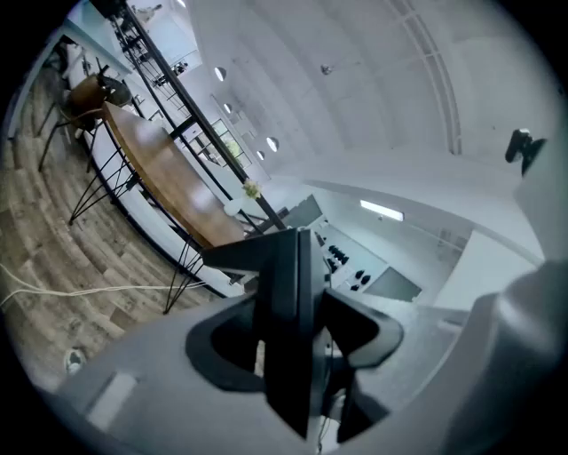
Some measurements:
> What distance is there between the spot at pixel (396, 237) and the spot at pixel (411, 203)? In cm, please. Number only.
261
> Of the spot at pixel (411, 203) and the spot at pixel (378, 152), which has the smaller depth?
spot at pixel (411, 203)
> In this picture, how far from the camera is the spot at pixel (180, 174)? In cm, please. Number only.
80
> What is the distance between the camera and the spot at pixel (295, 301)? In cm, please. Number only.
8
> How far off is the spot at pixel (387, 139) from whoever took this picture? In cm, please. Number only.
264
